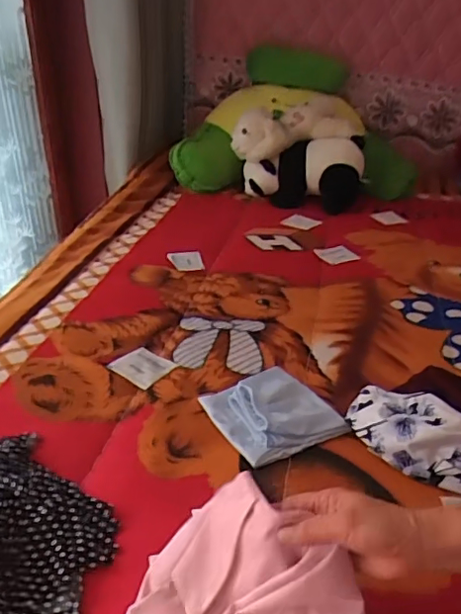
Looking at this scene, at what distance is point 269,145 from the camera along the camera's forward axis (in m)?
1.39

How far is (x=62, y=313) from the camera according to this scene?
3.098ft

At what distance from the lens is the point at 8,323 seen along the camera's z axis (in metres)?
0.92

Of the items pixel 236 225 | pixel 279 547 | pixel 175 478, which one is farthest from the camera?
pixel 236 225

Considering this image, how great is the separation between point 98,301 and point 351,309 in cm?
44.8

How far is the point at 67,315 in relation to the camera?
0.94 m

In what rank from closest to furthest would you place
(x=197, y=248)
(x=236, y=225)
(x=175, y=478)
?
(x=175, y=478), (x=197, y=248), (x=236, y=225)

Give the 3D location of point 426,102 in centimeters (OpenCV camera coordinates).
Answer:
(57.4, -59.6, 162.4)

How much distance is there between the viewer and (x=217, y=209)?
4.599 feet

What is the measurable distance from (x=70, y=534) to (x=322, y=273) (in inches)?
29.16

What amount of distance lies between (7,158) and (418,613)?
3.953 ft

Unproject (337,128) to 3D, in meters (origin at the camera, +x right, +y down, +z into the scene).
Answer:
(0.281, -0.465, 1.460)

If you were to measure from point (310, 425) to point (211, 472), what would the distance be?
141 mm

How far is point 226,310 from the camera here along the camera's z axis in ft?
3.26

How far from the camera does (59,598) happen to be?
50.0 centimetres

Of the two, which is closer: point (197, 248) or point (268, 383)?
point (268, 383)

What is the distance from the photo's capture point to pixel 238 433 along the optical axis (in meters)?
0.70

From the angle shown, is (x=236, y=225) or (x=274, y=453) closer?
(x=274, y=453)

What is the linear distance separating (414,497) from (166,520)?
0.29 meters

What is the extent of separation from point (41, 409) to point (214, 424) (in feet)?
0.75

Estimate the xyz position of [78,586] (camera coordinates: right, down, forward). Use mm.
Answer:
(-140, 259, 512)

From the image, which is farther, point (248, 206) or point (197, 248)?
point (248, 206)

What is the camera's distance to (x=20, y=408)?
73.9cm
